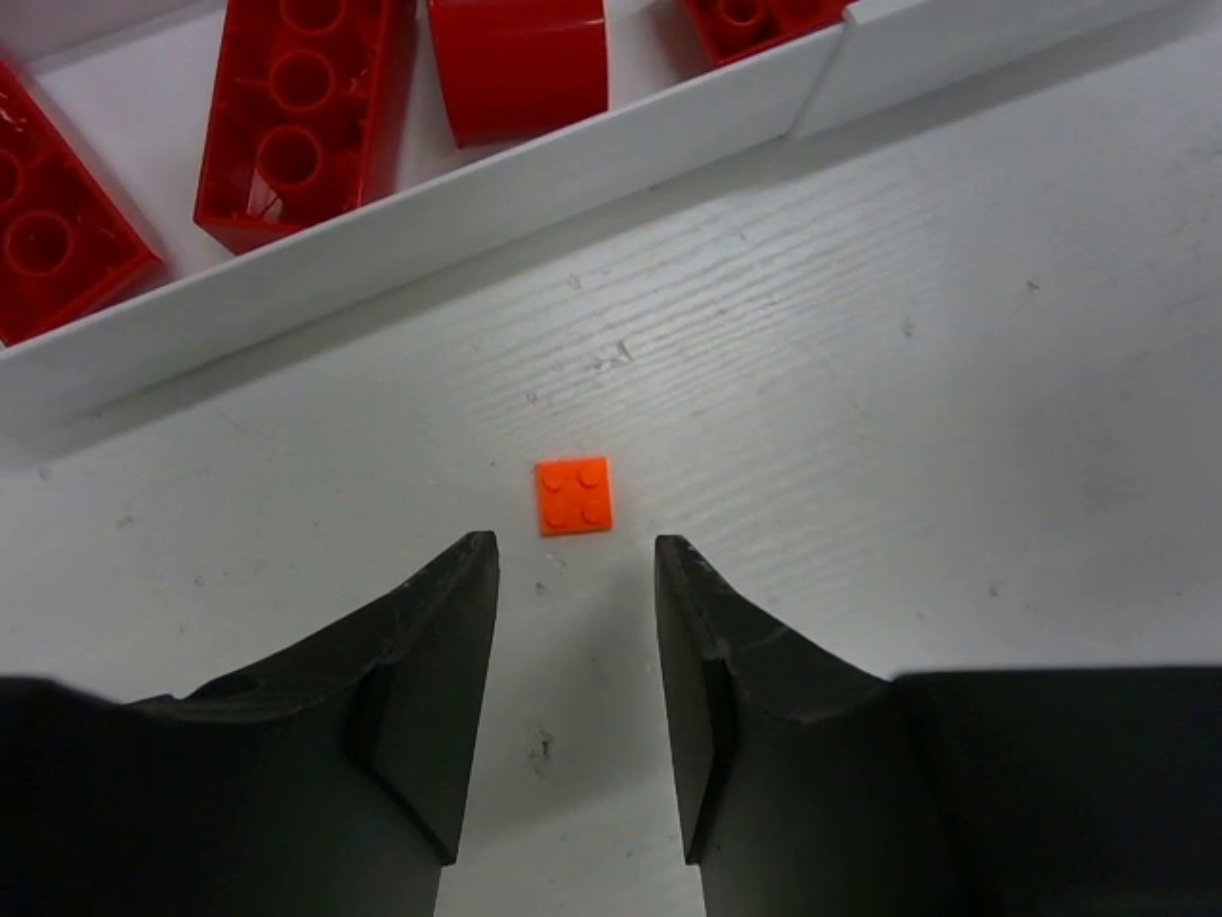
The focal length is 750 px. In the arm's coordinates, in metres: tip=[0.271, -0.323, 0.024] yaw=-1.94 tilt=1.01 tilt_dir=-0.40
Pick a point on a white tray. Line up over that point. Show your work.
White tray: pixel (134, 86)
Where the gripper would land: (585, 551)
Gap right in the image: about -0.101 m
Gap up in the image: about 0.105 m
Image right, in the arm's axes = (cos(yaw), sin(yaw)) = (cos(-1.94), sin(-1.94)) = (-0.361, -0.933)
Image up, in the arm's axes = (-sin(yaw), cos(yaw)) = (0.933, -0.361)
Move = gap right * image right + gap up * image up = -0.101 * (-0.361, -0.933) + 0.105 * (0.933, -0.361) = (0.134, 0.056) m
Goal = tip + move = (0.271, -0.323) + (0.134, 0.056) = (0.405, -0.267) m
Distance to move = sqrt(0.134^2 + 0.056^2) = 0.145 m
Lined up already (within 0.02 m)? 0.145 >= 0.02, so no
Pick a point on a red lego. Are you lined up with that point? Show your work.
Red lego: pixel (312, 71)
Where the gripper would land: (585, 551)
Gap right in the image: about -0.054 m
Gap up in the image: about 0.095 m
Image right, in the arm's axes = (cos(yaw), sin(yaw)) = (cos(-1.94), sin(-1.94)) = (-0.361, -0.933)
Image up, in the arm's axes = (-sin(yaw), cos(yaw)) = (0.933, -0.361)
Move = gap right * image right + gap up * image up = -0.054 * (-0.361, -0.933) + 0.095 * (0.933, -0.361) = (0.108, 0.016) m
Goal = tip + move = (0.271, -0.323) + (0.108, 0.016) = (0.379, -0.307) m
Distance to move = sqrt(0.108^2 + 0.016^2) = 0.109 m
Lined up (within 0.02 m)? 0.109 >= 0.02, so no
